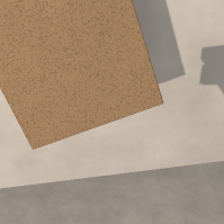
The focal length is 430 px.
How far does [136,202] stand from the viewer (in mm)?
946

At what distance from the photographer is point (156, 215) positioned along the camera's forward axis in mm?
902

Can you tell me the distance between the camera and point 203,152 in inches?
19.49

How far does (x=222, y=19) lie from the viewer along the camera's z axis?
42.9cm

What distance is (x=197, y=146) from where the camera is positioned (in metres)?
0.49
